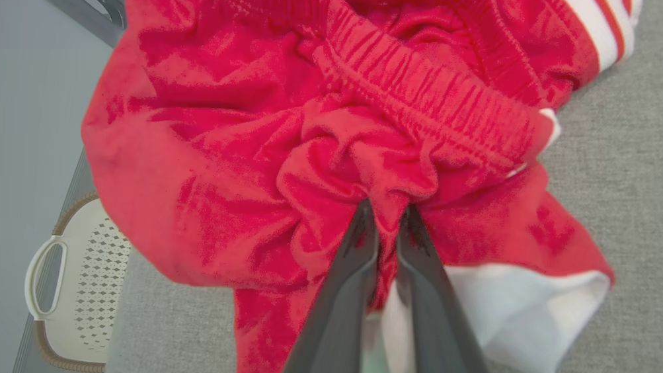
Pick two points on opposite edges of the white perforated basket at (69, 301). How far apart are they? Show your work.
True size ≈ 23.8 cm
Endpoints: (55, 365), (93, 195)
Size in pixels = √((93 - 55)² + (365 - 195)²) = 174 px
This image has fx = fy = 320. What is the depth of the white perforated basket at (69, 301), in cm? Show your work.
Depth = focal length × true size / size in pixels = 320 × 23.8 / 174 = 43.8 cm
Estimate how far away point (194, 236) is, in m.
0.117
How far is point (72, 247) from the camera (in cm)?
45.9
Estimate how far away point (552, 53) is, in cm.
12.1
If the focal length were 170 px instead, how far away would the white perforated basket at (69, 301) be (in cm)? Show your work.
Depth = focal length × true size / size in pixels = 170 × 23.8 / 174 = 23.3 cm
